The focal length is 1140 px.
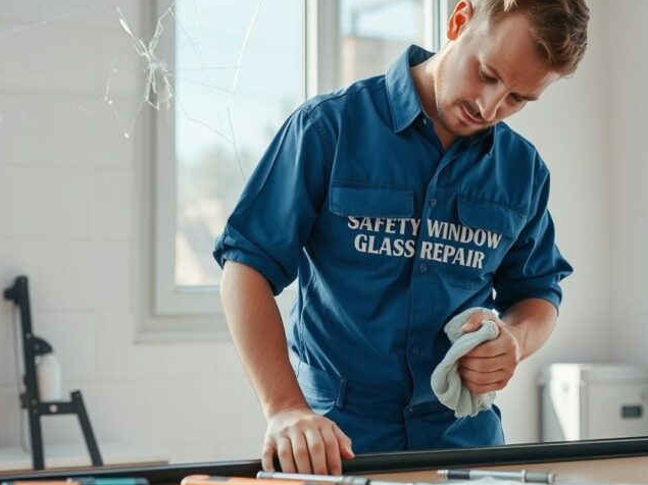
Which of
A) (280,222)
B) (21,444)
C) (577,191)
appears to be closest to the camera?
(280,222)

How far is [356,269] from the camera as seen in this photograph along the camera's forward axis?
1.53 meters

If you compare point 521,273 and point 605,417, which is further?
point 605,417

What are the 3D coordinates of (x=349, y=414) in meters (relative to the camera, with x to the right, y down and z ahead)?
(0.03, 0.23, 1.52)

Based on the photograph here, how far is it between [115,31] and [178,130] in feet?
0.96

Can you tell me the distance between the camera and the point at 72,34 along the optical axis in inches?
111

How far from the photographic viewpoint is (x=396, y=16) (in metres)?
3.33

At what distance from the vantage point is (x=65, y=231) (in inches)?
110

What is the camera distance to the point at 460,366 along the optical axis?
1331 millimetres

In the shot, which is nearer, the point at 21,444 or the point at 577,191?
the point at 21,444

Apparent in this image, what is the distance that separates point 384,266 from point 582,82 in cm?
219

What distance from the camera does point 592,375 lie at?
10.3 feet

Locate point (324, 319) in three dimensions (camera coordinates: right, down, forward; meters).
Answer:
(0.00, 0.10, 1.55)

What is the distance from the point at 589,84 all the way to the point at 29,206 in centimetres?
176

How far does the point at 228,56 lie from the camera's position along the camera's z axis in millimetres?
2994

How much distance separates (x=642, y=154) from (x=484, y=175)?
1.98 metres

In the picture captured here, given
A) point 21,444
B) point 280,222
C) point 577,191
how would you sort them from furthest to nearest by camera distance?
1. point 577,191
2. point 21,444
3. point 280,222

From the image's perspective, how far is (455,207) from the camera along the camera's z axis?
61.3 inches

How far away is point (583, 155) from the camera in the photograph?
11.5 ft

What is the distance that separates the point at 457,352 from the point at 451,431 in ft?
0.90

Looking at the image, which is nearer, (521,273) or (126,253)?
(521,273)

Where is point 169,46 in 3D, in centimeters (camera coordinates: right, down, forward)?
(-39, -50, 293)

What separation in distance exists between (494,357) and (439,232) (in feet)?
0.91
